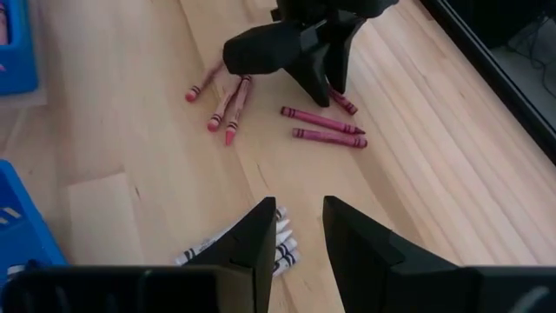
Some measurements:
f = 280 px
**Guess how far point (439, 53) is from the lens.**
16.2 inches

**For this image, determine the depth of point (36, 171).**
8.2 inches

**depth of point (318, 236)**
9.4 inches

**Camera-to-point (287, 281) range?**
8.5 inches

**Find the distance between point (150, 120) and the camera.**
9.8 inches

